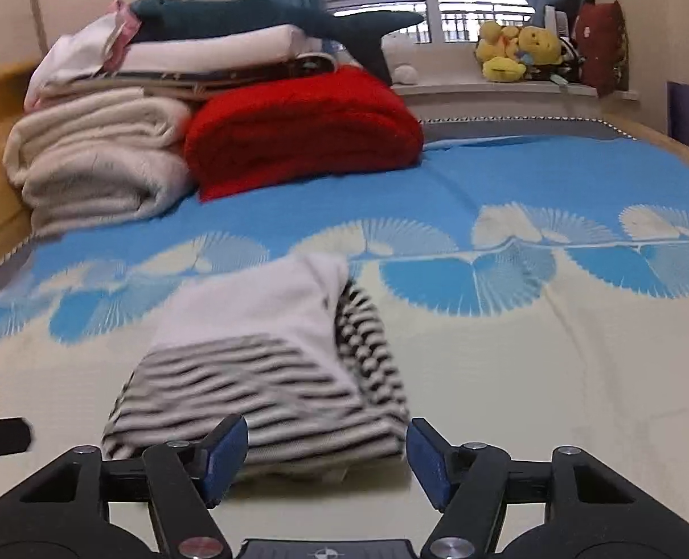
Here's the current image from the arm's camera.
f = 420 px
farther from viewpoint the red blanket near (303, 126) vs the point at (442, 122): The point at (442, 122).
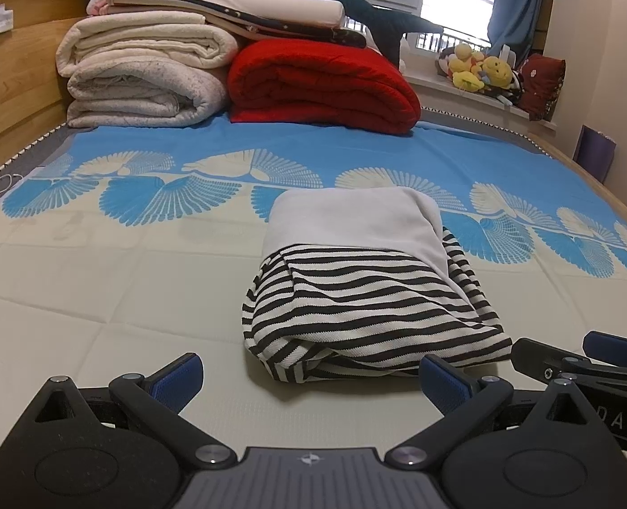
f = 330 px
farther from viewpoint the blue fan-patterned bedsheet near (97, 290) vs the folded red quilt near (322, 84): The folded red quilt.
